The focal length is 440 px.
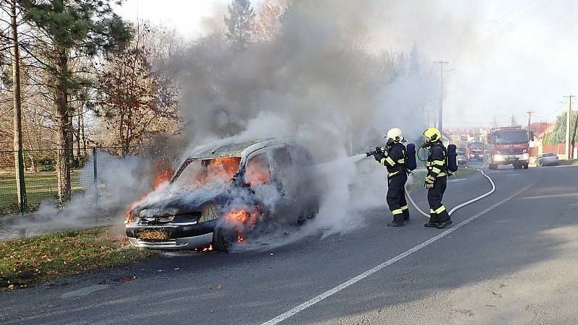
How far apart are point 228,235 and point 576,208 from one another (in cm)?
754

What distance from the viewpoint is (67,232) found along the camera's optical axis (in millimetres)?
8766

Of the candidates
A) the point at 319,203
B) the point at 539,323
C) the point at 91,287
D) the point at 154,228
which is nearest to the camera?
the point at 539,323

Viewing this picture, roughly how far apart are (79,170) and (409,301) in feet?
34.4

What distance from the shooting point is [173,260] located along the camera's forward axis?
633cm

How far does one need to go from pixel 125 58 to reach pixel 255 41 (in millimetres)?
3937

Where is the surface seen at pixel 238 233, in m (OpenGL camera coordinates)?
(-0.79, -1.12, -6.88)

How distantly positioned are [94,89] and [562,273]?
10215mm

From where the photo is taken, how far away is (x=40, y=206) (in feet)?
37.4

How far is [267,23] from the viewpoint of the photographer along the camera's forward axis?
1186 centimetres

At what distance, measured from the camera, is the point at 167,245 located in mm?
6109

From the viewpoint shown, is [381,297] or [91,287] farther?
[91,287]

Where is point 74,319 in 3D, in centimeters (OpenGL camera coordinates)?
(-204, -149, -414)

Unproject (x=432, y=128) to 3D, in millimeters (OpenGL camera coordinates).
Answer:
(2724, 652, -8281)

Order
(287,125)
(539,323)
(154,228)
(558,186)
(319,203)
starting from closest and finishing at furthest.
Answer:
(539,323) < (154,228) < (319,203) < (287,125) < (558,186)

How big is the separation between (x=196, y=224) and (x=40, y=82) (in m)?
8.32

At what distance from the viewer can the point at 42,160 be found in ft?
41.5

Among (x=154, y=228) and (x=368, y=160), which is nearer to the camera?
(x=154, y=228)

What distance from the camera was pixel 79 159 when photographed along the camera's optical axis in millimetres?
12125

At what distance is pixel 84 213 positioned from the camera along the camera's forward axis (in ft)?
36.4

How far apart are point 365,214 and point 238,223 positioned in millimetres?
3903

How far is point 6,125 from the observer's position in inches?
842
